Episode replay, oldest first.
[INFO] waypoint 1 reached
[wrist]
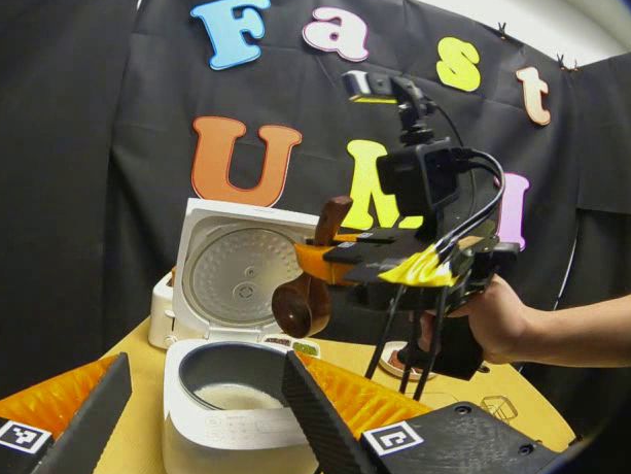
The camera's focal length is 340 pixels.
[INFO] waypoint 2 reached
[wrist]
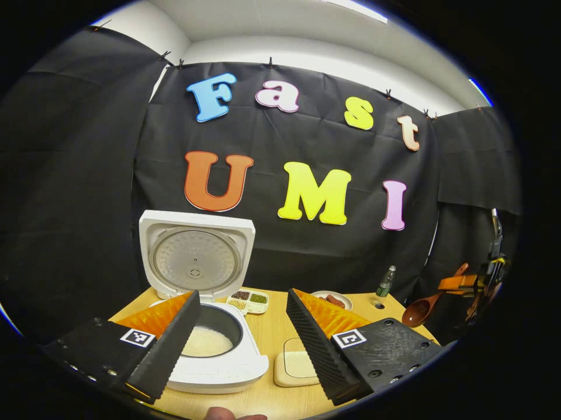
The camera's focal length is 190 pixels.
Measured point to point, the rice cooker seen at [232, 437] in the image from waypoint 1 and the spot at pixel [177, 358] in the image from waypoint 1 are 19.4 cm apart.
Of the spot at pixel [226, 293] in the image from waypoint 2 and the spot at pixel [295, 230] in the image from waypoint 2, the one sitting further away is the spot at pixel [295, 230] in the image from waypoint 2.
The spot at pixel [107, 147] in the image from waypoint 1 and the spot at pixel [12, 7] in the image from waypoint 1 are 53.8 cm apart.
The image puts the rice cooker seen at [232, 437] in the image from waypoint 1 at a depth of 23.6 cm.
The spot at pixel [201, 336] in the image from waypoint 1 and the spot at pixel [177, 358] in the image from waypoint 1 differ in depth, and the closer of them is the spot at pixel [177, 358] in the image from waypoint 1.
